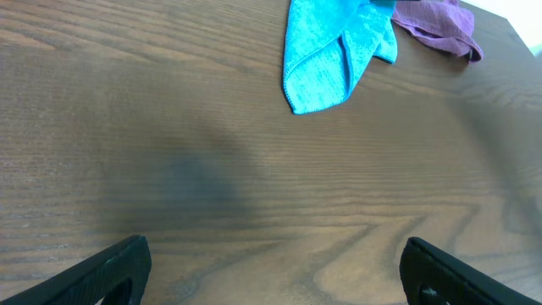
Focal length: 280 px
Q: the surface at (328, 293) vs the surface at (472, 113), which is further away
A: the surface at (472, 113) B: the surface at (328, 293)
A: A
Q: As seen in the photo, which lies farther from the camera: the surface at (80, 285) or the surface at (131, 218)?
A: the surface at (80, 285) B: the surface at (131, 218)
A: B
Q: Can you tell how far the surface at (328, 277) is from the camera?
A: 19.4 in B: 9.4 in
A: B
Q: How far away from the viewer does the surface at (129, 102) sit?
A: 4.7 in B: 34.5 in C: 9.2 in D: 17.8 in
A: C
Q: How far is the surface at (131, 218) to the surface at (80, 285)?
A: 3.9 in B: 5.8 in C: 8.6 in
A: B
Q: Need depth of the surface at (313, 118) from the camera.
A: 23.9 in B: 12.4 in
A: B
